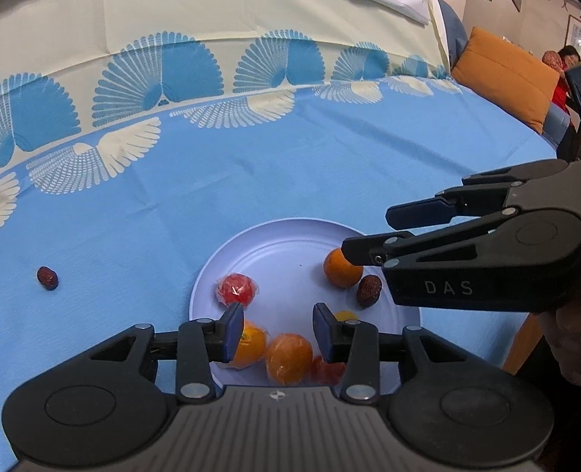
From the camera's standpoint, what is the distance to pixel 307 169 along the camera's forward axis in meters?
0.406

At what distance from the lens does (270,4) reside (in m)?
0.483

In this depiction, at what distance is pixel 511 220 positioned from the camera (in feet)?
0.308

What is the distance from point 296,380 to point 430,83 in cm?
112.7

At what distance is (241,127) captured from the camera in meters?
0.478

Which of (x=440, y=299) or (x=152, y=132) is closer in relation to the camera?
(x=440, y=299)

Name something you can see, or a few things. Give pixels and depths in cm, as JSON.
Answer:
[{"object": "sticker-marked orange", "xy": [250, 345], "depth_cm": 19.2}, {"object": "red wrapped fruit", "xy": [236, 289], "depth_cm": 22.9}, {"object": "lone date", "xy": [47, 278], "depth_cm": 22.4}, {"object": "blue patterned cloth", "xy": [250, 170], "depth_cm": 39.4}]

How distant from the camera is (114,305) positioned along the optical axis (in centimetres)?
23.6

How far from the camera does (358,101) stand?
2.052 feet

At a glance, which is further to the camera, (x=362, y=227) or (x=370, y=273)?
(x=362, y=227)

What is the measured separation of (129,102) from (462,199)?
54.7 centimetres

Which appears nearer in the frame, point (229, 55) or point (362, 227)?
point (362, 227)

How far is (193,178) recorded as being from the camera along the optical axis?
0.373 meters

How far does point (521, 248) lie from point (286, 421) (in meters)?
0.094

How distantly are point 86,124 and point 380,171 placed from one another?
1.735ft

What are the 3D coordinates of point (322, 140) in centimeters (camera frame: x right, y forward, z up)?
(5.6, 47.0, 16.7)

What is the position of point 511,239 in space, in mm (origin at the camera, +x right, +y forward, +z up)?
(84, 83, -1)

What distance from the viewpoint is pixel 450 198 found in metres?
0.166
